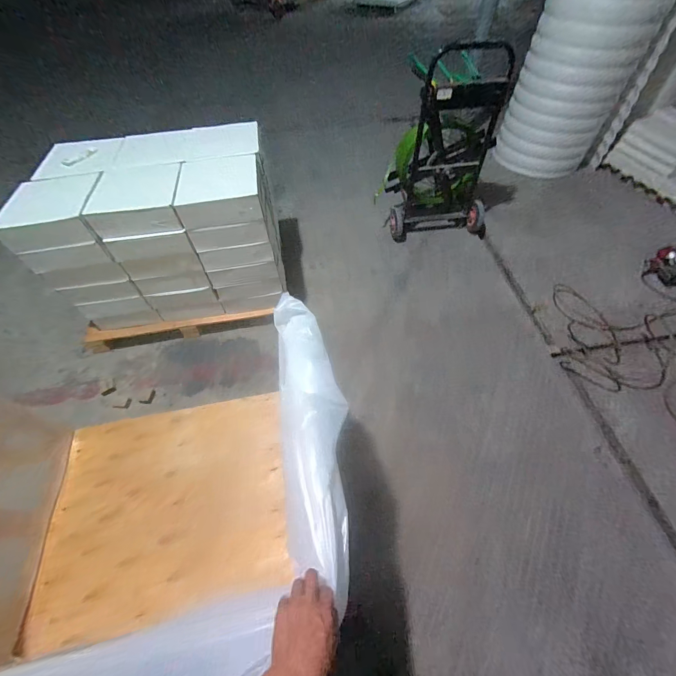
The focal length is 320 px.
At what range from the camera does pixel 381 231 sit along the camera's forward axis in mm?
2229

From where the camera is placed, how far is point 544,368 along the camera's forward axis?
172.4cm

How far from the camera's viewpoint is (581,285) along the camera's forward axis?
1946 mm

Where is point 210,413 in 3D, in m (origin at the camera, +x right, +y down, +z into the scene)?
(-0.554, 0.323, 1.408)

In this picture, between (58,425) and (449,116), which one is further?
(449,116)

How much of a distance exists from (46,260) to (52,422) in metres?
0.702

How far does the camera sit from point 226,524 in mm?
1216

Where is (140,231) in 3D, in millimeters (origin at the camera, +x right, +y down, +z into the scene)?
(-775, -421, 1255)

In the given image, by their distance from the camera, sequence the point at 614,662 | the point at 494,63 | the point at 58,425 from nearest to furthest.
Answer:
the point at 614,662 < the point at 58,425 < the point at 494,63

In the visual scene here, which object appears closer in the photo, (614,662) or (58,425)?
(614,662)

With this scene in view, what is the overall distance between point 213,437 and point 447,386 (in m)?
1.109

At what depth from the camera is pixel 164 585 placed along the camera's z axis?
1.154m

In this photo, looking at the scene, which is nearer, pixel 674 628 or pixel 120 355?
pixel 674 628

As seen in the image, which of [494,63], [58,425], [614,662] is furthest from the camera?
[494,63]

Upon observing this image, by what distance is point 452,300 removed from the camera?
1.960 meters

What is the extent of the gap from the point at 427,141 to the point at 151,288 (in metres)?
1.740

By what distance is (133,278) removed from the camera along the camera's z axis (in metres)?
1.434

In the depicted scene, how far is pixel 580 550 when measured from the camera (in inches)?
50.50

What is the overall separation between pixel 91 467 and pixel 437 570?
1429 mm

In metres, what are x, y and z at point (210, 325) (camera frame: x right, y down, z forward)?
(-0.678, -0.069, 1.708)

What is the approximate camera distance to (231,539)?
1.187 m

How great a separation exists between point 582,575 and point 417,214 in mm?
2036

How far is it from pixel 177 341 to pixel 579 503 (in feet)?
6.554
